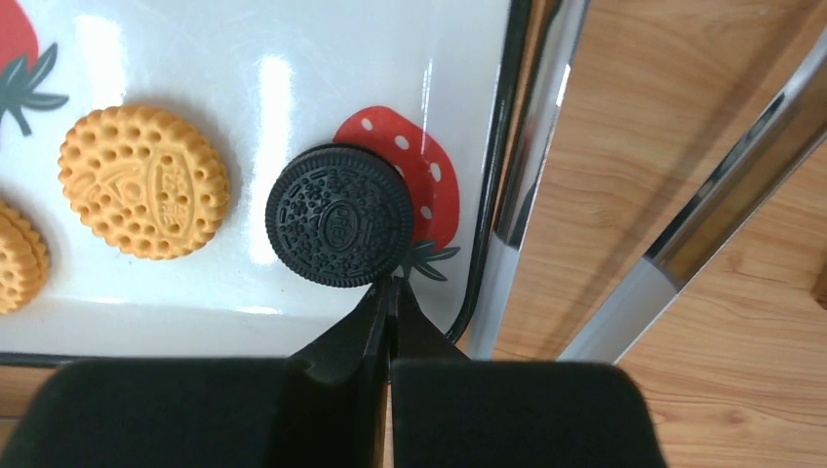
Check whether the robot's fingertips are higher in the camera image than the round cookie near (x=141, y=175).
No.

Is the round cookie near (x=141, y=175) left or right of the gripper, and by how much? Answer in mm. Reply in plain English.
With respect to the gripper tips, the lateral displacement of the round cookie near (x=141, y=175) is 74mm to the left.

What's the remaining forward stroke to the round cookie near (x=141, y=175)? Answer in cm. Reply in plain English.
Measured along the approach axis, the fingertips are short of the round cookie near (x=141, y=175) by 1.1cm.

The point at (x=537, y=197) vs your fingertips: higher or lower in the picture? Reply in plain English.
In the picture, the point at (x=537, y=197) appears higher than the fingertips.

